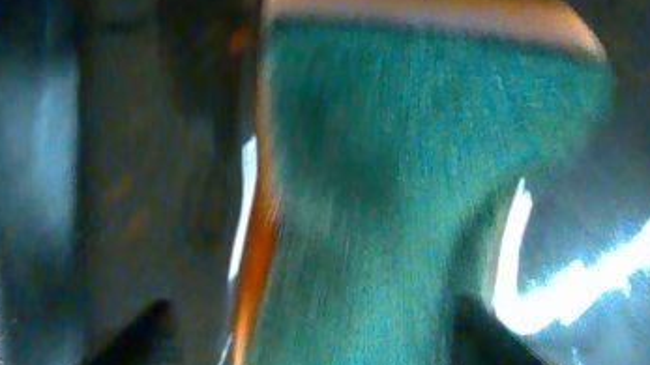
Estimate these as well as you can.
Tell me how much farther the gripper must advance to line up with the sponge @ (422,115). Give it in cm.
1.0 cm.

Could you tell me the side and height adjustment to line the gripper up with the sponge @ (422,115)? Give it in cm.
Right: 1.6 cm; up: 3.3 cm.

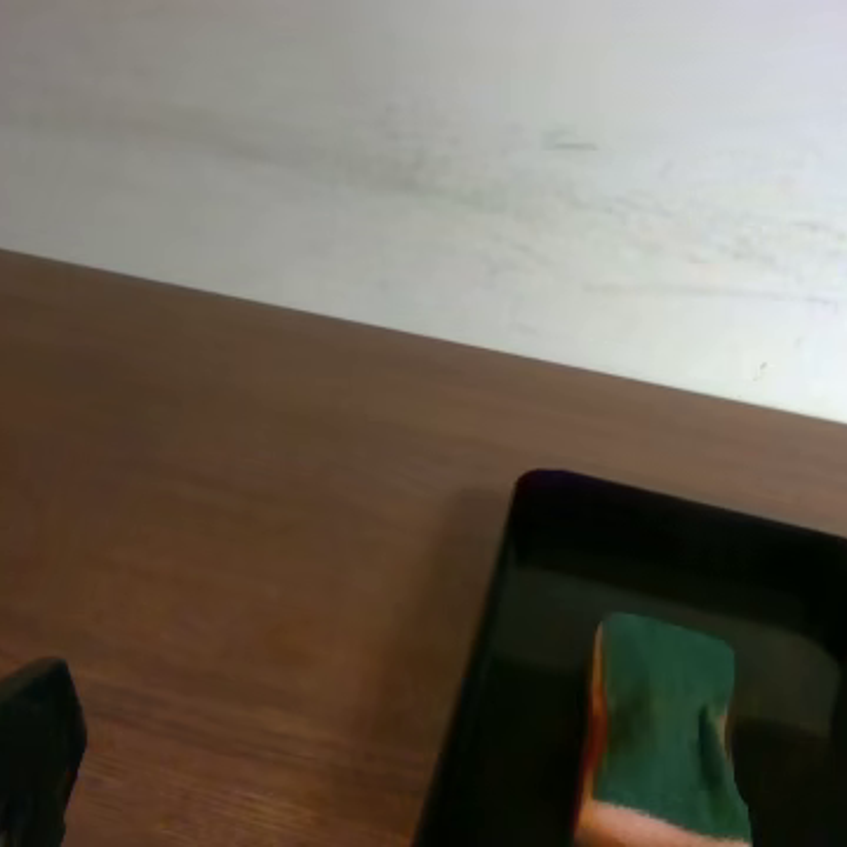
Tell me how much farther the gripper must advance to line up with the dark tray @ (615,549). Give it in cm.
26.6 cm.

Could you tell me the side and height adjustment to line the gripper up with the sponge @ (662,801)? Give it in cm.
Right: 6.7 cm; down: 15.1 cm.

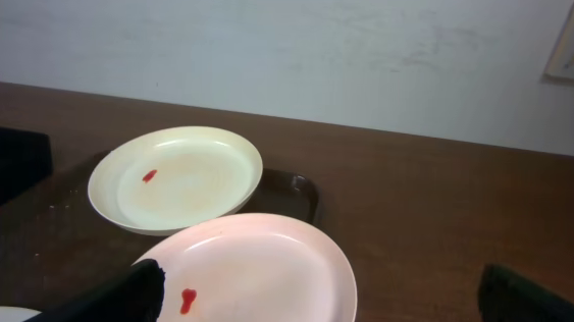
Tell me how much farther the gripper must advance to line up with the white plate @ (177,177). Give it in cm.
28.5 cm.

